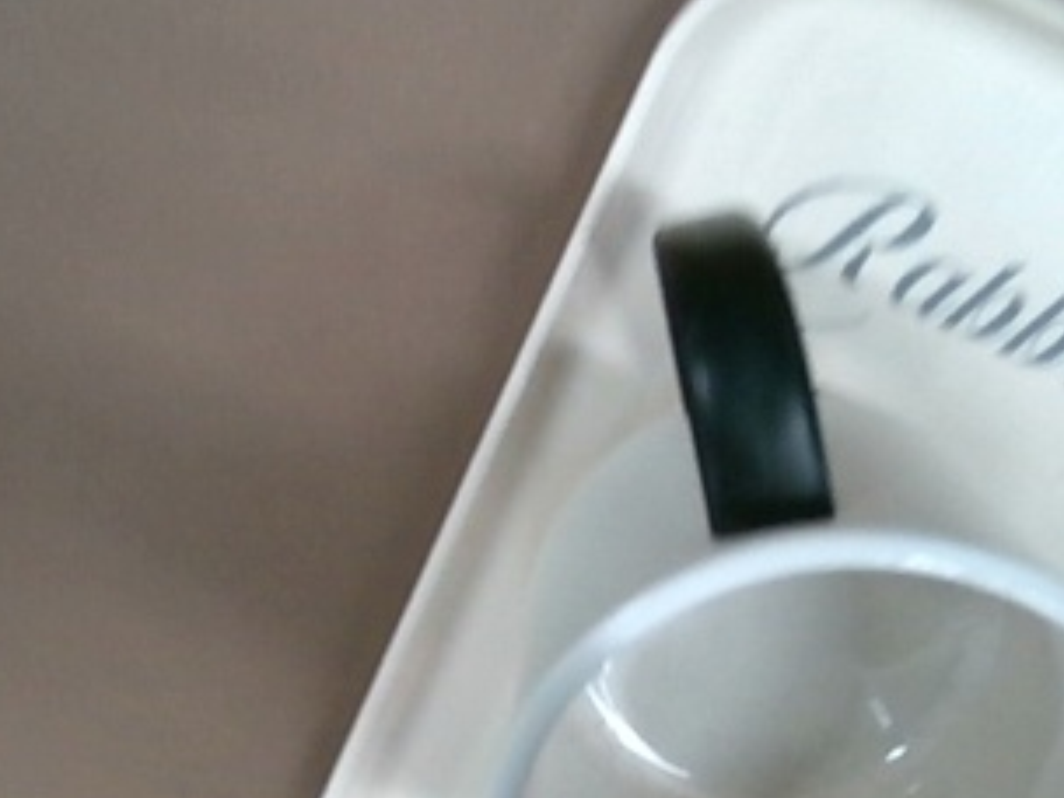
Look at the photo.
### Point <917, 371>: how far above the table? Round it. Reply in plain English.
It's 0 cm up.

